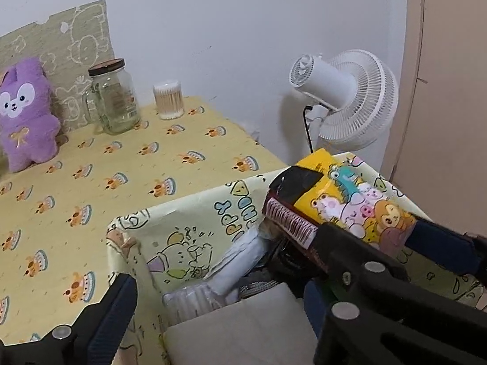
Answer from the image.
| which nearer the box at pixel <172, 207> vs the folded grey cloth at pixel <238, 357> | The folded grey cloth. |
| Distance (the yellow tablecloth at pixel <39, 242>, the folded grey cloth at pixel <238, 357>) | 29.0cm. |
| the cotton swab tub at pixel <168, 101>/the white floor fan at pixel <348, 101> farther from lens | The white floor fan. |
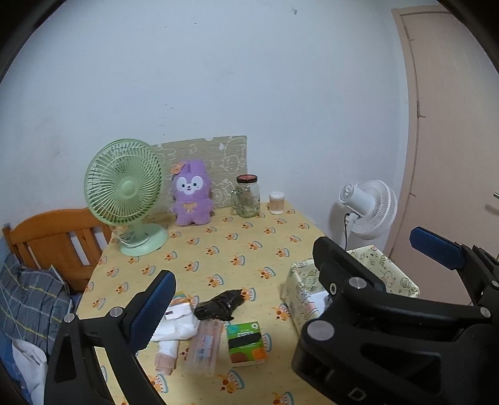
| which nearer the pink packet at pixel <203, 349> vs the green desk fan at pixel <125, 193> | The pink packet. |
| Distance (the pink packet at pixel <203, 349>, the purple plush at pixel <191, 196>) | 47.0cm. |
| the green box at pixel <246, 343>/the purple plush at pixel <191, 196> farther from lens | The purple plush. |
